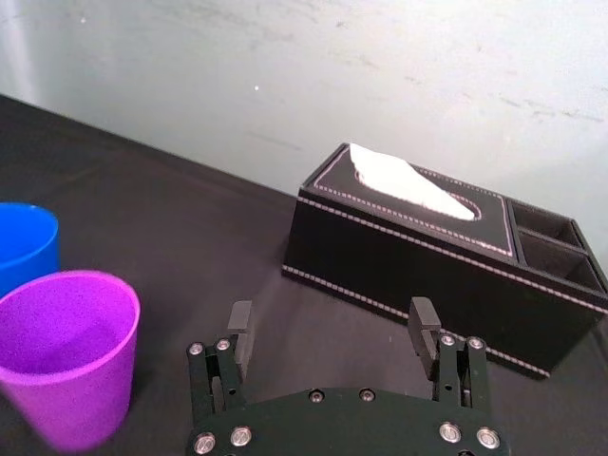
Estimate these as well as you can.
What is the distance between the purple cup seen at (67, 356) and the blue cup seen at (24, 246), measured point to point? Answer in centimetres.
About 8.4 centimetres, straight-line.

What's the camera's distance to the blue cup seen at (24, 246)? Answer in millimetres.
Around 246 millimetres.

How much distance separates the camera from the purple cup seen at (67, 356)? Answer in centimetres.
Estimated at 21.8 centimetres.

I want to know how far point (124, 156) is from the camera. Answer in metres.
The depth is 0.473 metres.

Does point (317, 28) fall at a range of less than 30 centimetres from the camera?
no

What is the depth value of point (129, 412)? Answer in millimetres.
Close to 222 millimetres.

